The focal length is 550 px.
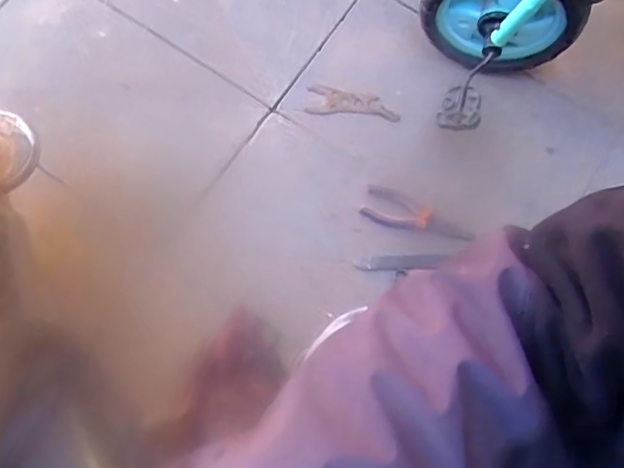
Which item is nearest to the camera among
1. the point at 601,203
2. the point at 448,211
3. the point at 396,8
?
the point at 601,203

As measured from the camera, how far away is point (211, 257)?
834 mm

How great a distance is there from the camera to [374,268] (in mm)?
833

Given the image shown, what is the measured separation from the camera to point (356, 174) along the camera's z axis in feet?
2.804

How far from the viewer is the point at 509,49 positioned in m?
0.806

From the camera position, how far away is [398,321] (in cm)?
27.6

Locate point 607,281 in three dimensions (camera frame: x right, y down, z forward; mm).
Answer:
(128, 21, 238)

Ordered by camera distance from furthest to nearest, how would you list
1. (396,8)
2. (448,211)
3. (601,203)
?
(396,8) > (448,211) > (601,203)

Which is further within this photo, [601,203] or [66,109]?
[66,109]

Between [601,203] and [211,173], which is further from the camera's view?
[211,173]

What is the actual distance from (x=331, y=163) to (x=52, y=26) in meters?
0.496

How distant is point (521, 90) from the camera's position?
86.4 centimetres

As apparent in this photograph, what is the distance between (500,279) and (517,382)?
5.0 cm

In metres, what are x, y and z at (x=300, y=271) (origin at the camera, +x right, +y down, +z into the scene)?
(-0.017, 0.057, 0.835)

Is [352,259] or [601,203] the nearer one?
[601,203]

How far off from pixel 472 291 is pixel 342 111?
2.174 feet

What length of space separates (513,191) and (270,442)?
0.710 m

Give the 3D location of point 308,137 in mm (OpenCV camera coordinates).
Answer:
(-6, -154, 881)

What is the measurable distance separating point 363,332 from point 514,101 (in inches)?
26.72

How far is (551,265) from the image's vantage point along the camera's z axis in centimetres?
27.7

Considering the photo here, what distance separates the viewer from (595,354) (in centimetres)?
24.2

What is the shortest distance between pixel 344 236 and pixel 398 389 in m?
0.596

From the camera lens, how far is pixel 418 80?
87.5cm
